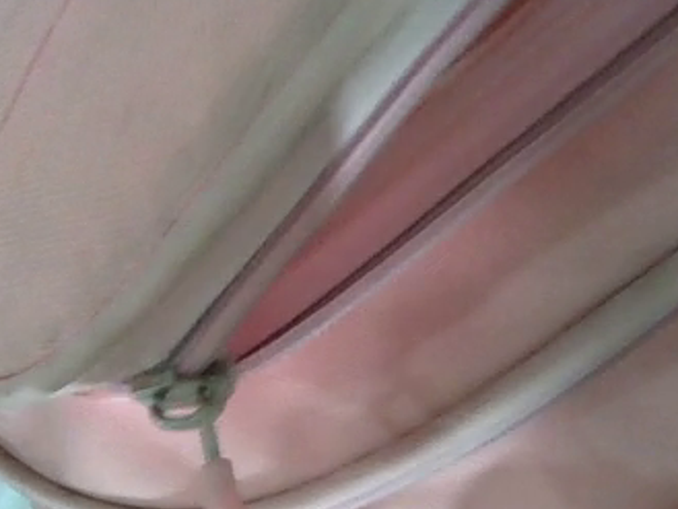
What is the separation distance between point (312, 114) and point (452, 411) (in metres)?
0.046

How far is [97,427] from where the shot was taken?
0.389 feet

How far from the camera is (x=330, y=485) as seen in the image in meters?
0.111

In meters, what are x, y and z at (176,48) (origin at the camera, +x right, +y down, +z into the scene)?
(-0.019, -0.023, 0.093)

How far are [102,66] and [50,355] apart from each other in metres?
0.037

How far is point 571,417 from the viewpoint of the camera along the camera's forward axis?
0.108 metres

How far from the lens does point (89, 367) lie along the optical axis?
9.8cm

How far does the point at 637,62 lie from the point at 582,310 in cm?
3.0

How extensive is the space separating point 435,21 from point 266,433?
60 millimetres

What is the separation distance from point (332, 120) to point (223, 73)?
1.5 cm

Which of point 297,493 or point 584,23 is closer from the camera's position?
point 584,23

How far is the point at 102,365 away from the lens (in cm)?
9.8

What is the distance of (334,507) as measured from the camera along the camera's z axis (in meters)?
0.111

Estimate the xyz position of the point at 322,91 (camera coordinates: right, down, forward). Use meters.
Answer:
(-0.002, -0.016, 0.082)

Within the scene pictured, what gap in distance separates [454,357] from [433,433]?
11mm

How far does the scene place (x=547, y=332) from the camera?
106 mm

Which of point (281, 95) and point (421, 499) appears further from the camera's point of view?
point (421, 499)

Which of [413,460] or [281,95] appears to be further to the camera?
[413,460]

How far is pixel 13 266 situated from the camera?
0.343 feet

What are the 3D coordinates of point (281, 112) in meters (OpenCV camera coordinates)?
(-0.006, -0.014, 0.083)

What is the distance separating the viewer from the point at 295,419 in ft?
0.367
